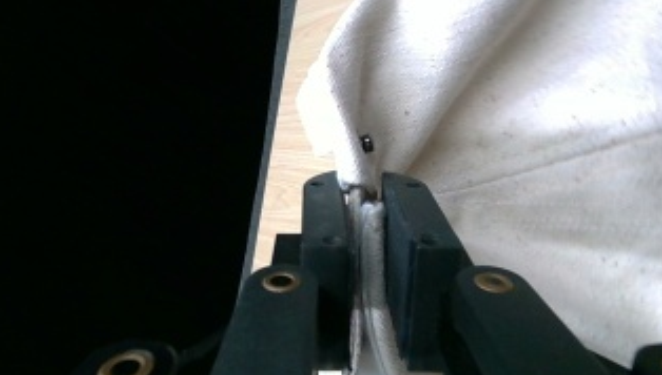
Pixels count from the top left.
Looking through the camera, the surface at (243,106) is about 1092 mm away.
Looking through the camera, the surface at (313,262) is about 81 mm away.
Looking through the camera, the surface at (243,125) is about 1088 mm away.
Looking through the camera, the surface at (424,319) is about 81 mm away.
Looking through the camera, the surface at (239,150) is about 1075 mm away.
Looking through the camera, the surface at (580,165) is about 182 mm away.
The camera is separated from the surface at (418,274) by 79 mm.
